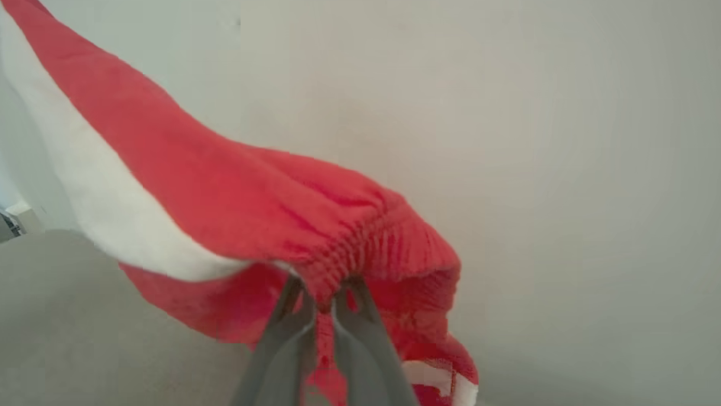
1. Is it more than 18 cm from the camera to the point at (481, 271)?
yes
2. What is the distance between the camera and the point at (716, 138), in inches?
10.2 in
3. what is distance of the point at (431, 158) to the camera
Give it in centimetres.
36.4 cm
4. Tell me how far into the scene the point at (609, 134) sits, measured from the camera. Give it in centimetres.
29.0 cm
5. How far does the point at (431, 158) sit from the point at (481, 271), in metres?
0.123 m
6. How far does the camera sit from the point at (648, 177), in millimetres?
285 mm
